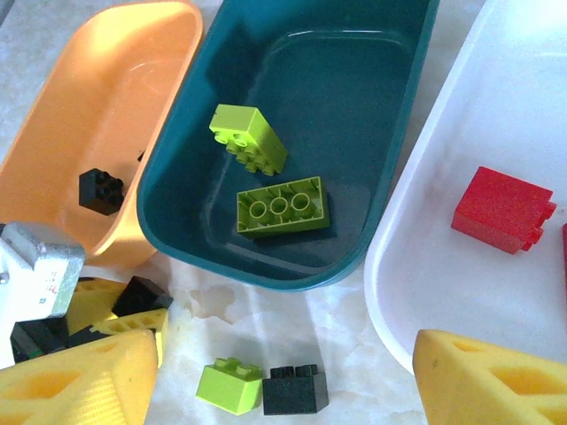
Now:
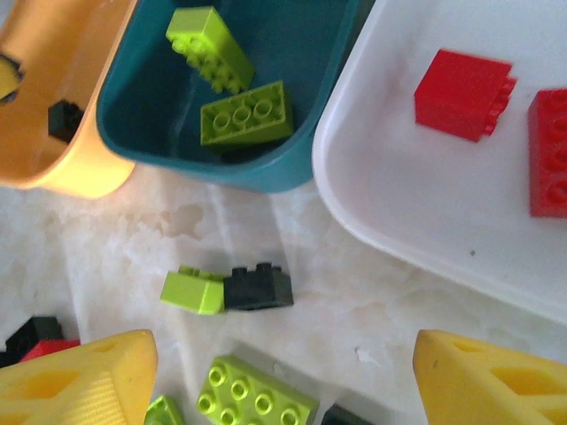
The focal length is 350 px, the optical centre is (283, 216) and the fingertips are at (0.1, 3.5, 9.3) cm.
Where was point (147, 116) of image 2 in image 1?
[182, 197]
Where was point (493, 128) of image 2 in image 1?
[530, 245]
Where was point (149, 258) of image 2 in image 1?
[178, 338]
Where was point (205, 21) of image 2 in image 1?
[250, 121]
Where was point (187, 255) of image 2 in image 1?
[219, 339]
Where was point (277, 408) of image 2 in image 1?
out of view
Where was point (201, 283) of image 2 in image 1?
[238, 382]
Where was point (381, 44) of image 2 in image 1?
[425, 163]
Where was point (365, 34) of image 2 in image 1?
[415, 159]
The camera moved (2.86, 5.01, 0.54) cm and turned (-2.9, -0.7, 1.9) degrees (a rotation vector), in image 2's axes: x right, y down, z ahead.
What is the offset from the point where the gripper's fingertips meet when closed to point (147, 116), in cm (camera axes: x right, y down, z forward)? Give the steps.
Match in image 1: (182, 197)
Lens distortion: small
Without the rotation = (182, 197) rotated by (2.9, 0.7, -1.9) degrees = (185, 183)
Disparity in y = 183 − 116 = 67 px
Pixels from centre = 183 − 216 = -33 px
Depth = (focal length × move down − pixels from centre × move ahead) ÷ disparity = (350 × 5.01 − (-33) × 0.54) ÷ 67 = (1753.5 − (-17.82)) ÷ 67 = 1771.32 ÷ 67 = 26.4 cm
Right of the camera ≈ -10.4 cm
Down from the camera ≈ -7.6 cm
Offset = (right, down, depth) − fingertips = (-10.4, -7.6, 26.4) − (0.1, 3.5, 9.3) = (-10.5, -11.1, 17.1) cm
Between the fingers? no
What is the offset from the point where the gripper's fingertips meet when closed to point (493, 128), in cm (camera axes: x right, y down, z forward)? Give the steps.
Match in image 1: (530, 245)
Lens distortion: small
Without the rotation = (530, 245) rotated by (2.9, 0.7, -1.9) degrees = (536, 219)
Disparity in y = 219 − 128 = 91 px
Pixels from centre = 219 − 216 = 3 px
Depth = (focal length × move down − pixels from centre × move ahead) ÷ disparity = (350 × 5.01 − 3 × 0.54) ÷ 91 = (1753.5 − 1.62) ÷ 91 = 1751.88 ÷ 91 = 19.3 cm
Right of the camera ≈ 11.8 cm
Down from the camera ≈ -4.9 cm
Offset = (right, down, depth) − fingertips = (11.8, -4.9, 19.3) − (0.1, 3.5, 9.3) = (11.7, -8.4, 10.0) cm
Between the fingers? no
